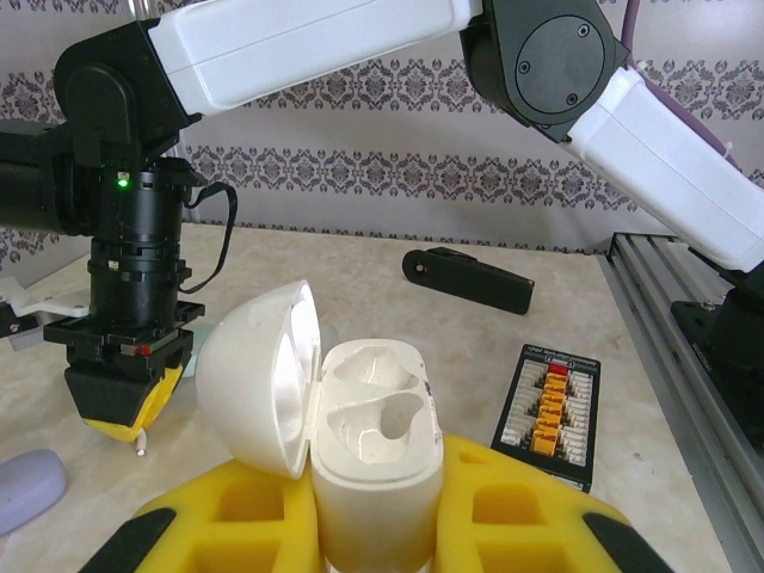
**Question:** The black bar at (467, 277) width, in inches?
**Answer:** about 1.9 in

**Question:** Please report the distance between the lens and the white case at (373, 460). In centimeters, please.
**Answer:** about 7.1 cm

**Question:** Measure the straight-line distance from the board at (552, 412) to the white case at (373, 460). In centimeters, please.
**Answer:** about 31.9 cm

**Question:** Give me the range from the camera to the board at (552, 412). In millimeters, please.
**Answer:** about 353 mm

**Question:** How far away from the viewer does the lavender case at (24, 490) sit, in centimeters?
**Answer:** about 29.7 cm

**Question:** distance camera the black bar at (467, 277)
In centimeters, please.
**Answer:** about 54.1 cm

